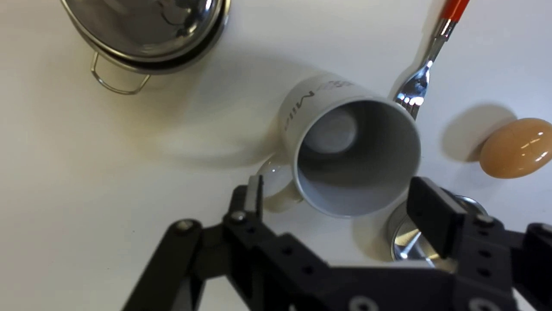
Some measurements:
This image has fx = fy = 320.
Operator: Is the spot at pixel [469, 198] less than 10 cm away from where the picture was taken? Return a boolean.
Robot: False
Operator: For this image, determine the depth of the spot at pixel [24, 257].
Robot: 31.7 cm
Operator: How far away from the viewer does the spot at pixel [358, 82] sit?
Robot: 27.4 cm
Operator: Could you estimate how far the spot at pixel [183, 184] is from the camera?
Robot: 29.9 cm
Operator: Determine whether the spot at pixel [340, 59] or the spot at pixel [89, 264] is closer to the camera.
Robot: The spot at pixel [340, 59]
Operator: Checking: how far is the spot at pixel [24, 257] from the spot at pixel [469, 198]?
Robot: 43.9 cm
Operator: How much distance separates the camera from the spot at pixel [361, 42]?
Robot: 26.2 cm
